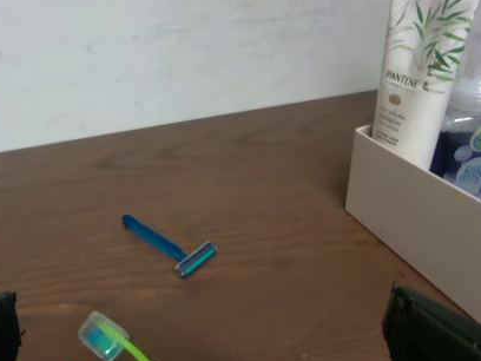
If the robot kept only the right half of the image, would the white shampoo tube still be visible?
yes
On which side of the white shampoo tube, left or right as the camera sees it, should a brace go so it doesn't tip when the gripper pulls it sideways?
left
